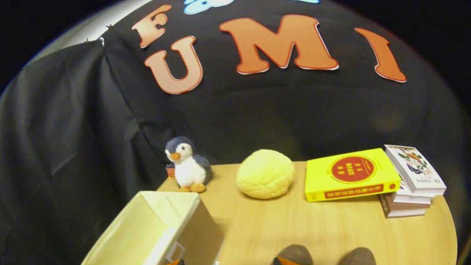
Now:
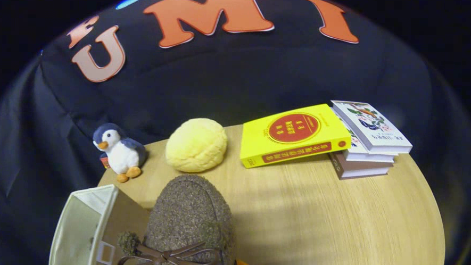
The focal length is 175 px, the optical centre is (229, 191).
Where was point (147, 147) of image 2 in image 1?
[212, 167]
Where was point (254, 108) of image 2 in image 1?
[314, 145]
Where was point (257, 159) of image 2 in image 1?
[320, 195]
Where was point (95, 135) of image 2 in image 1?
[169, 145]
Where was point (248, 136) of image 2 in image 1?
[312, 172]
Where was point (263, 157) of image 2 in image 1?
[325, 193]
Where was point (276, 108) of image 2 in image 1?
[334, 147]
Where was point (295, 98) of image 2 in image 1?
[351, 138]
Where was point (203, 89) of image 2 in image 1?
[274, 123]
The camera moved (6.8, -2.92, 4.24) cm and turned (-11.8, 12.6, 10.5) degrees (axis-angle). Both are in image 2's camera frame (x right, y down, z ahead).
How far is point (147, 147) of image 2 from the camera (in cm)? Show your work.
Match in image 1: (212, 167)
Lens distortion: too large to triangulate
Depth by eye ≈ 64.8 cm
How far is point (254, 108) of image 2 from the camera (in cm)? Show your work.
Match in image 1: (314, 145)
Lens distortion: too large to triangulate
Depth by eye ≈ 56.3 cm
